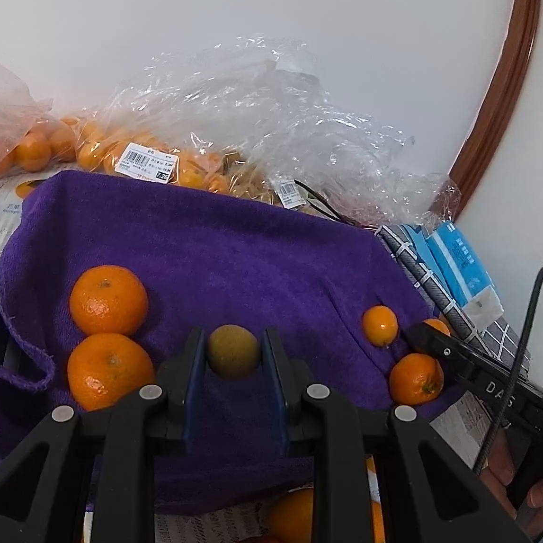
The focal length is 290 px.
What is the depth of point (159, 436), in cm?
6.3
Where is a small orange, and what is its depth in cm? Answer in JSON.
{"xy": [107, 367], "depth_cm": 10.5}
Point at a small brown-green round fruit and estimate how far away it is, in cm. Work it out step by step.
Position in the image: (233, 349)
Edges: (233, 324), (233, 379)
Span in the image = 379 − 324 = 55 px
True span ≈ 2.2 cm
Depth = focal length × true span ÷ span in the image = 290 × 2.2 ÷ 55 = 11.6 cm
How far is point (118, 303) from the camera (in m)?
0.131
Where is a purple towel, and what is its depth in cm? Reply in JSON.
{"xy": [212, 260], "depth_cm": 22.6}
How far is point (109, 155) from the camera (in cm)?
26.2
